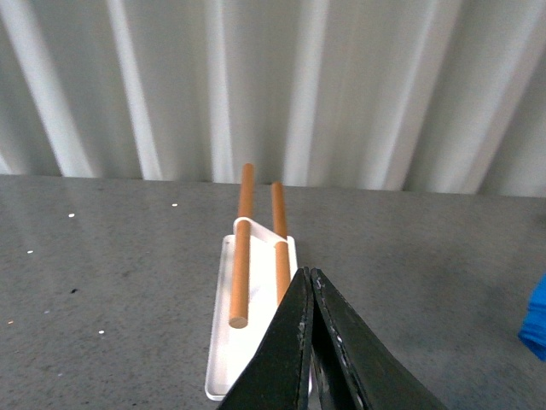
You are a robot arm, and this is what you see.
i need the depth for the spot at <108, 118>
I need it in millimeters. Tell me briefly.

In this image, the depth of the spot at <108, 118> is roughly 633 mm.

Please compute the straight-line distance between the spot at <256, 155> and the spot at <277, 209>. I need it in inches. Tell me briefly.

As the crow flies, the spot at <256, 155> to the spot at <277, 209> is 10.5 in.

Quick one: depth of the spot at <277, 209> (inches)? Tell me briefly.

Looking through the camera, the spot at <277, 209> is about 16.1 in away.

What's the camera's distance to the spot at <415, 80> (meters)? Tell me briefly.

In this image, the depth of the spot at <415, 80> is roughly 0.545 m.

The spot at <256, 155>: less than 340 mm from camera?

No

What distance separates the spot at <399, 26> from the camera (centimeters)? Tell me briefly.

The spot at <399, 26> lies at roughly 52.0 cm from the camera.

